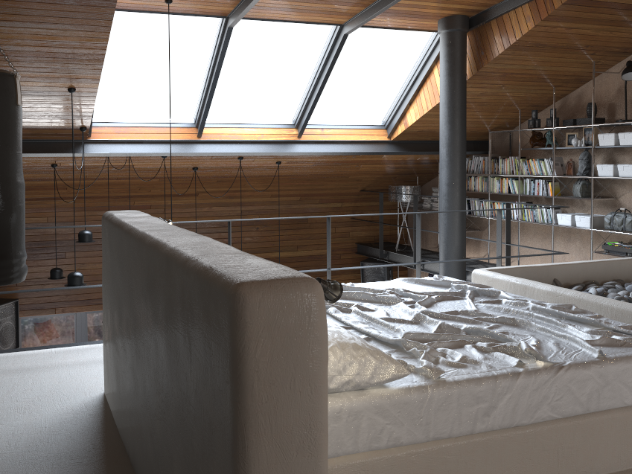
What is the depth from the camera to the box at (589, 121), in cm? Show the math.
Edges: (576, 121), (605, 120)
Physical size across the view ≈ 33.2 cm
Size in the image = √((605 - 576)² + (121 - 120)²) = 29 px
Focal length ≈ 660 px
Distance = focal length · physical size / size in the image = 660 · 33.2 / 29 = 755.6 cm
